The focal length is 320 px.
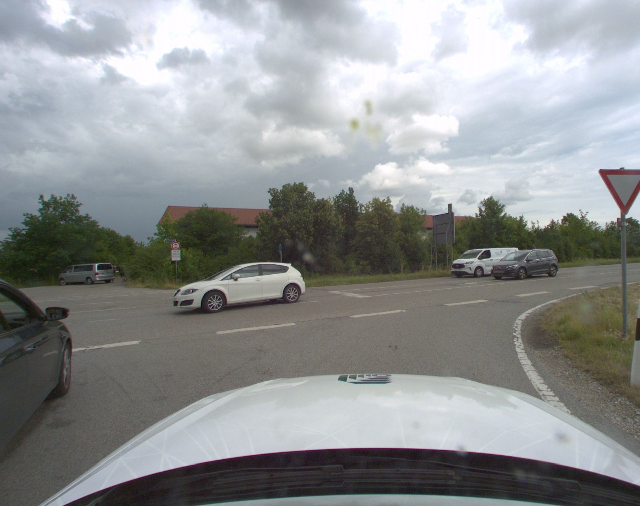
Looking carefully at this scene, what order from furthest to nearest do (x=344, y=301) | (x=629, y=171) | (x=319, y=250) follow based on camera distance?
1. (x=319, y=250)
2. (x=344, y=301)
3. (x=629, y=171)

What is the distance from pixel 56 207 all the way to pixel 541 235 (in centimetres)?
5445

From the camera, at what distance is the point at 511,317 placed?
21.9 feet

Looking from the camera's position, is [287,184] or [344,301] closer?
[344,301]

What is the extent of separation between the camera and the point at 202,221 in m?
32.1

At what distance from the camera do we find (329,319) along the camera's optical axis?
25.3 ft

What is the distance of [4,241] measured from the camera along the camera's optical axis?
1427 inches

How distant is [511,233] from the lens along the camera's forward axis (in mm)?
35519

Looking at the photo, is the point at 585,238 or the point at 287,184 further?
the point at 585,238

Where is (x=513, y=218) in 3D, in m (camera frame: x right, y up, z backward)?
(25.29, 4.45, -39.55)

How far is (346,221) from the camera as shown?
36.9m

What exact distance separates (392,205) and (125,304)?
24.5 metres

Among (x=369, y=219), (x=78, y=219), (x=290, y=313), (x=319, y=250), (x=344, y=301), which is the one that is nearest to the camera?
(x=290, y=313)

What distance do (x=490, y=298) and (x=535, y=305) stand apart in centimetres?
159

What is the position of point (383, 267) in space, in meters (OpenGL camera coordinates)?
(5.91, -1.30, -29.01)

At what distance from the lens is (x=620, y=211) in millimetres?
4688

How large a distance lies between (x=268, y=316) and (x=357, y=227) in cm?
2304

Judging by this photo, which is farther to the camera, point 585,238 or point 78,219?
point 585,238

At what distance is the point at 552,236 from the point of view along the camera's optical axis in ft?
125

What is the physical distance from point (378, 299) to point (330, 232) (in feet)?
57.2

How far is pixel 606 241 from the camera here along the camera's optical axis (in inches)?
1611

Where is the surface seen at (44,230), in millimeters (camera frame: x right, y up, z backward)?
(-26340, 2175, -35198)

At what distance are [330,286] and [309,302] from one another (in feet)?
23.1
